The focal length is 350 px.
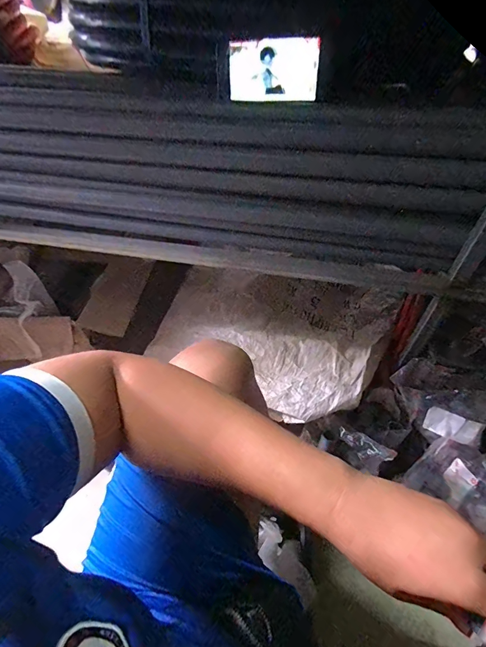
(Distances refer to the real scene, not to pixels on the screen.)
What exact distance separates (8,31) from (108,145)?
67.1cm

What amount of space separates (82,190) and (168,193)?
0.161 m

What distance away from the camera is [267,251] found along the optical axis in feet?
2.008

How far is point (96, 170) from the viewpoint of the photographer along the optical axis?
61.2cm

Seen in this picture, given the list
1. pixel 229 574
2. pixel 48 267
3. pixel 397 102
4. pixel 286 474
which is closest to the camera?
pixel 286 474

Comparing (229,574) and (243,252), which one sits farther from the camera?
(243,252)

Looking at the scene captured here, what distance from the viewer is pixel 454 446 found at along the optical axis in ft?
2.105

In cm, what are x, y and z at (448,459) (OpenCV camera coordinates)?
(38.8, 25.8, 65.1)

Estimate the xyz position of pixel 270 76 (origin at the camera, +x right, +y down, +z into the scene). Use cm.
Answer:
(4.0, -36.0, 52.1)

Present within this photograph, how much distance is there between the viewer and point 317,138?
0.518m

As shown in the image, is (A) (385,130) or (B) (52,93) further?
(B) (52,93)

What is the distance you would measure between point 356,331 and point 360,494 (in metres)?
0.603

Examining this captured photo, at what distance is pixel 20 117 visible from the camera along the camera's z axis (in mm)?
622

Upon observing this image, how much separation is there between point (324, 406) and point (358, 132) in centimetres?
44.7

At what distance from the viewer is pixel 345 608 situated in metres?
0.590

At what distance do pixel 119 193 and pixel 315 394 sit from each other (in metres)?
0.502

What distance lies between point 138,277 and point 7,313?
31.5 cm

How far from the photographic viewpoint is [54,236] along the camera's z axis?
704 millimetres

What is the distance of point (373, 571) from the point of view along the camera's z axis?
9.52 inches

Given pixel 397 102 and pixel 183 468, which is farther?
pixel 397 102

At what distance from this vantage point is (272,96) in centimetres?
53.4

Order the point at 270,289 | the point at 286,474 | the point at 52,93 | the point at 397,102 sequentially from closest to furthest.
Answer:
the point at 286,474
the point at 397,102
the point at 52,93
the point at 270,289

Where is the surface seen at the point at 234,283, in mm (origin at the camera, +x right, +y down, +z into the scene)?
(-20, -99, 889)
